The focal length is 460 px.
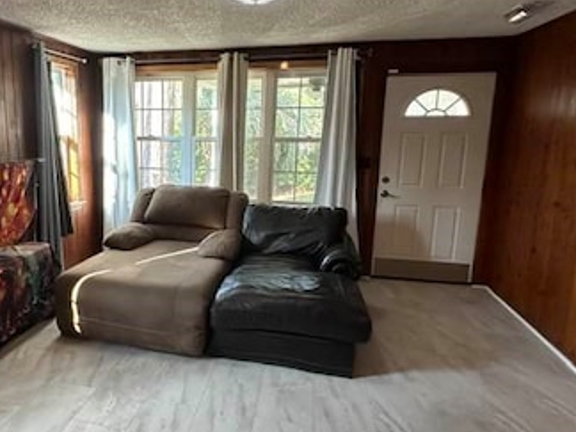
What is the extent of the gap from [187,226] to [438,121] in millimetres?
2427

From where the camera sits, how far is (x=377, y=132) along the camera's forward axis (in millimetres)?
4532

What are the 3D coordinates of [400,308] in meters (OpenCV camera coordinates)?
(0.82, 0.74, 3.96)

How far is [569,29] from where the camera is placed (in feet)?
11.8

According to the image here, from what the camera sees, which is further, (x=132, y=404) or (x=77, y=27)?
(x=77, y=27)

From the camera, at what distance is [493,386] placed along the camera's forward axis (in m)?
2.85

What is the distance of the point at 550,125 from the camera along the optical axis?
375 cm

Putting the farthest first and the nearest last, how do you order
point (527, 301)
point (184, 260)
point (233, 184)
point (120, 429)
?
point (233, 184)
point (527, 301)
point (184, 260)
point (120, 429)

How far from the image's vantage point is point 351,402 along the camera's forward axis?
2.53 meters

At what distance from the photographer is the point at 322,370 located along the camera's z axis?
2781 millimetres

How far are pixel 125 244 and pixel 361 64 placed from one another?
270 centimetres

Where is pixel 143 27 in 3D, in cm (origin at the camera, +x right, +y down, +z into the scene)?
(-116, -149, 343)

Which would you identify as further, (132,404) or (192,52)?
(192,52)

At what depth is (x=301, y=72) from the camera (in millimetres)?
4553

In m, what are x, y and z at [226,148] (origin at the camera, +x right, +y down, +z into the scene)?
(-0.65, -0.67, 4.52)

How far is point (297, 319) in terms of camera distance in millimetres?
2714

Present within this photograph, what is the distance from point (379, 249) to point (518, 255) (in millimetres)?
1099

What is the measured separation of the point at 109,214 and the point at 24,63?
1794mm

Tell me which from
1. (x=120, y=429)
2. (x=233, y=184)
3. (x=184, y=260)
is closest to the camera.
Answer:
(x=120, y=429)

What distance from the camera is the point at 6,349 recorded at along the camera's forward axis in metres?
2.60

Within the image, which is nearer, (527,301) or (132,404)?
(132,404)

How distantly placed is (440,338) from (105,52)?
3.97m

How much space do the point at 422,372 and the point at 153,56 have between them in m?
3.65
